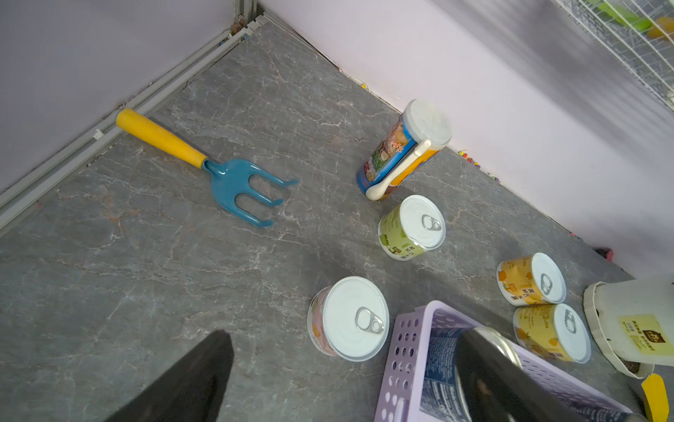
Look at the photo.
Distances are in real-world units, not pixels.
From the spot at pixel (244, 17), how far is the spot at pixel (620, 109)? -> 705 mm.
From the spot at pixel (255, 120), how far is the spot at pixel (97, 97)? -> 194 mm.
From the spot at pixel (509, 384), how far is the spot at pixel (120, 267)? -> 322 mm.
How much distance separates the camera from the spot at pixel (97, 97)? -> 308 mm.
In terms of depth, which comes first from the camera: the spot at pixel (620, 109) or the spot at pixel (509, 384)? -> The spot at pixel (509, 384).
